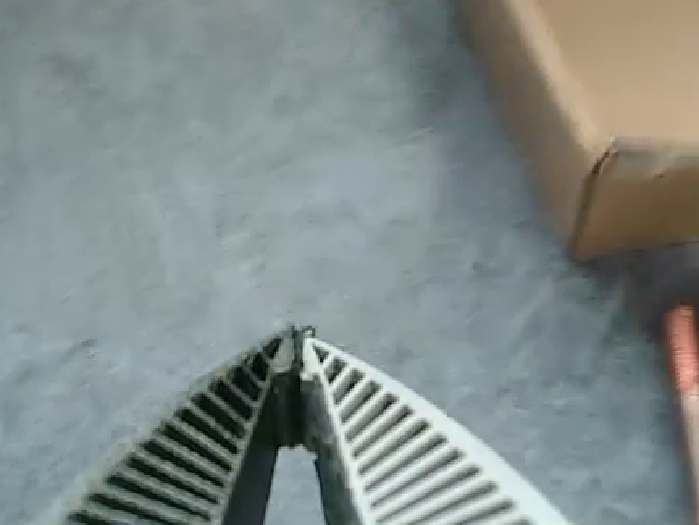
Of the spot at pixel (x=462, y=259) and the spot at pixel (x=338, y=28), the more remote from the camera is the spot at pixel (x=338, y=28).
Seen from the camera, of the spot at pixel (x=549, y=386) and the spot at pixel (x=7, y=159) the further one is the spot at pixel (x=7, y=159).
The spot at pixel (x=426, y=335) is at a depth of 22.5 cm.
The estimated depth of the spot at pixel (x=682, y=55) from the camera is 27.6 cm.
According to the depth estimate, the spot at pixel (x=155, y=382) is 22.9 cm from the camera.
